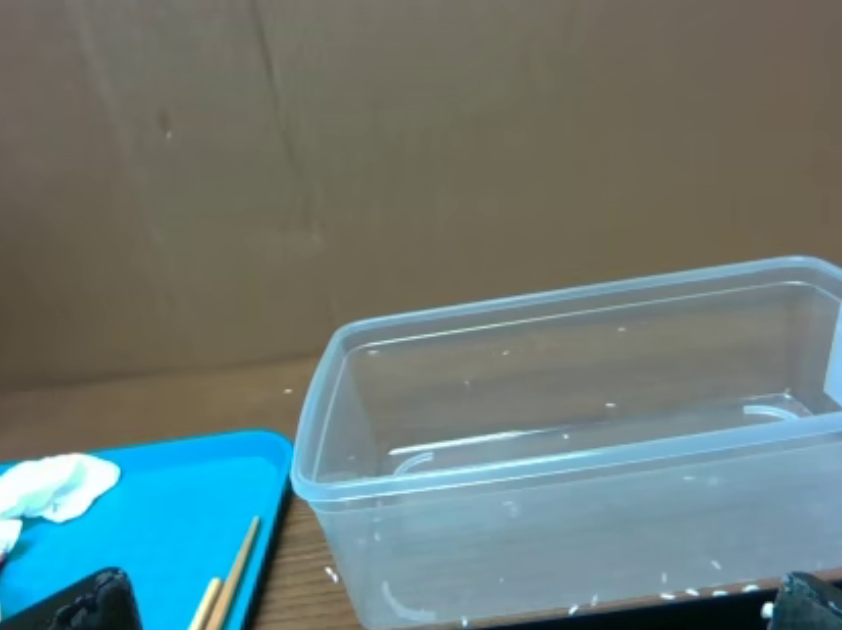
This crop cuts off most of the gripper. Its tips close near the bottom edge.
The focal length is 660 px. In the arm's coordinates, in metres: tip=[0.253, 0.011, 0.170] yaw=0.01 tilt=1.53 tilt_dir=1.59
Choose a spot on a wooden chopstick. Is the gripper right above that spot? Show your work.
Wooden chopstick: at (219, 614)
Spot straight below the gripper: below the picture
Error right in the picture ≈ -0.150 m
Error up in the picture ≈ 0.179 m
Picture right, in the arm's axes = (cos(yaw), sin(yaw)) = (cos(0.01), sin(0.01)) = (1.000, 0.010)
Picture up, in the arm's axes = (-sin(yaw), cos(yaw)) = (-0.010, 1.000)
Move = error right * picture right + error up * picture up = -0.150 * (1.000, 0.010) + 0.179 * (-0.010, 1.000) = (-0.152, 0.177) m
Target = tip + move = (0.253, 0.011) + (-0.152, 0.177) = (0.101, 0.188) m
Length of the move = sqrt((-0.152)^2 + 0.177^2) = 0.233 m
Lined up (within 0.02 m)? 0.233 >= 0.02, so no
